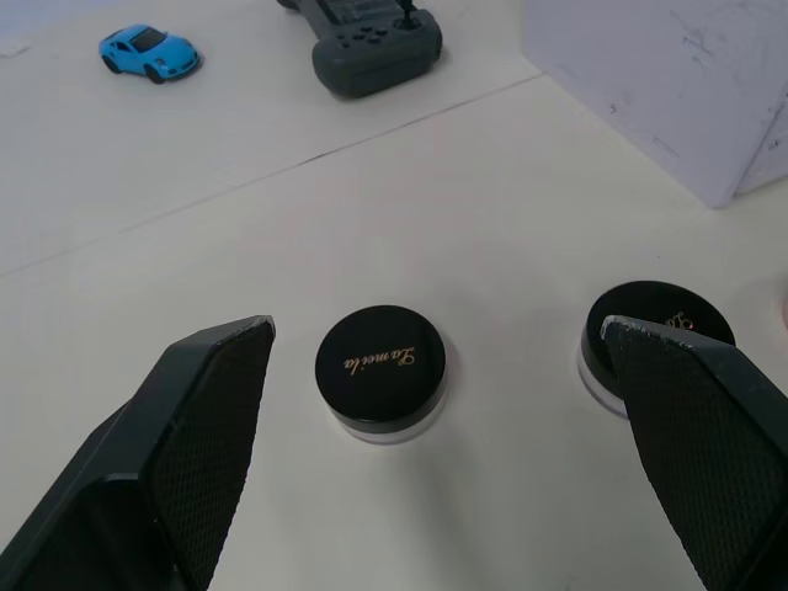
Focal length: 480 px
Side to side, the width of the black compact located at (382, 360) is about 5.0 centimeters.
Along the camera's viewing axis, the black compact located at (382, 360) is 18.8 centimeters out.
